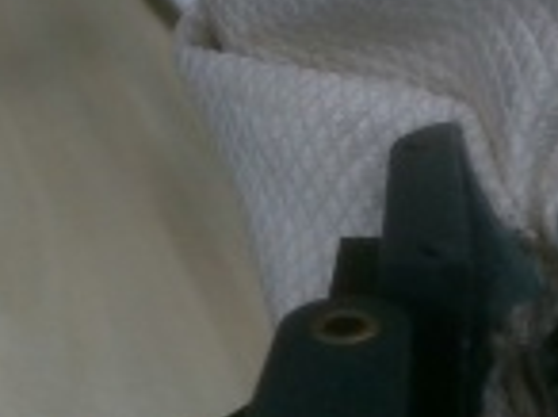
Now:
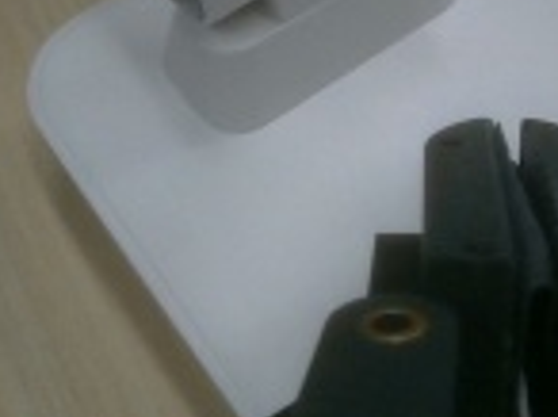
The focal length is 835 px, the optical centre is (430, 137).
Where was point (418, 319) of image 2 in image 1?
on the gripper
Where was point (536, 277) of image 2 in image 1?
on the gripper
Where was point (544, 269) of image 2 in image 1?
on the gripper
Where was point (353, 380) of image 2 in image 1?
on the gripper
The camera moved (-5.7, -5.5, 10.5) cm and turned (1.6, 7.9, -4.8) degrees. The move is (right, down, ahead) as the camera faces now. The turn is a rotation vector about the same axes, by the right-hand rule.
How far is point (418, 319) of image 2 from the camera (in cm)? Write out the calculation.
Match in image 1: it moves with the camera, so can't triangulate
Estimated depth ≈ 6.9 cm
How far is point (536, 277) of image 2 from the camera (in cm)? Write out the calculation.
Match in image 1: it moves with the camera, so can't triangulate
Estimated depth ≈ 7.8 cm
